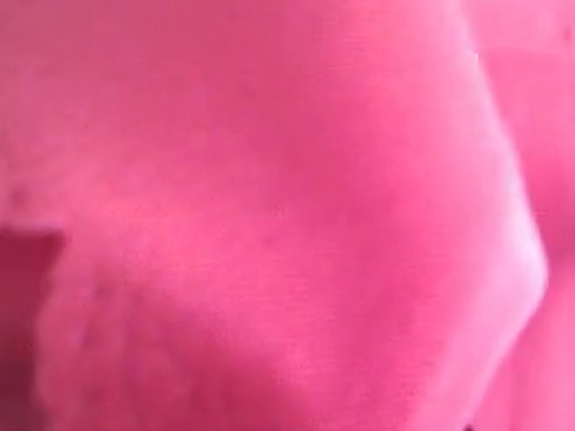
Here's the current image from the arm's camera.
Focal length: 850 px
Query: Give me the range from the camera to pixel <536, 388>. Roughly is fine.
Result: About 16 inches.
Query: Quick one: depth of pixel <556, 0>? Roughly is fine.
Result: About 14 inches.
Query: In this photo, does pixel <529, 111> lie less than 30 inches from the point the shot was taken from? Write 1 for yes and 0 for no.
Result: 1
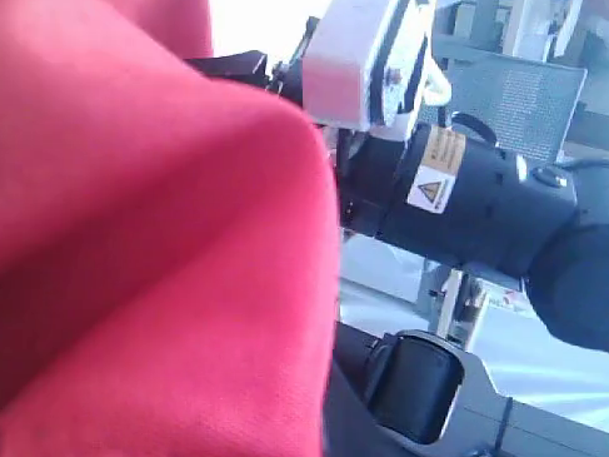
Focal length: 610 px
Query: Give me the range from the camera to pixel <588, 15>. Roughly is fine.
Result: About 133 inches.
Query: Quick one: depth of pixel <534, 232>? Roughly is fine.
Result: About 10 inches.
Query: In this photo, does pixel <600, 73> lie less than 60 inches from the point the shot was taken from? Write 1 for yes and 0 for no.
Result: 0
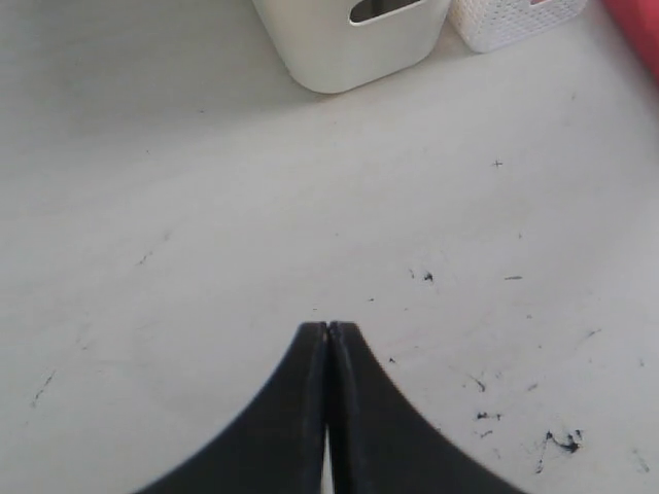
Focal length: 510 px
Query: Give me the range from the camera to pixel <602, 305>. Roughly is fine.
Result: About 16 inches.
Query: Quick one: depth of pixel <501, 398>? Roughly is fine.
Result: About 15 inches.
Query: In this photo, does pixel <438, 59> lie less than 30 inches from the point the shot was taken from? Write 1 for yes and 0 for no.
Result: 1
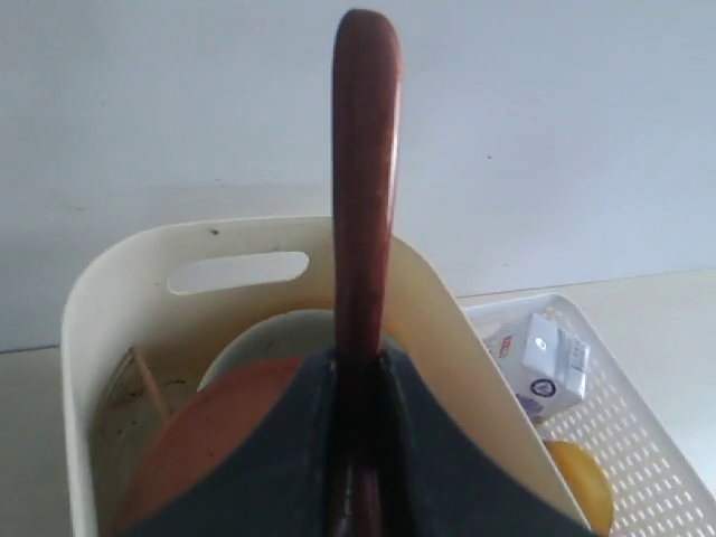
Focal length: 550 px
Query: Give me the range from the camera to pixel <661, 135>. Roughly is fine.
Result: About 15 inches.
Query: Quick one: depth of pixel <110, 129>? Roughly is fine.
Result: About 9 inches.
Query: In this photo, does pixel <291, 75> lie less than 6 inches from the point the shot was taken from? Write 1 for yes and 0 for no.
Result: 0
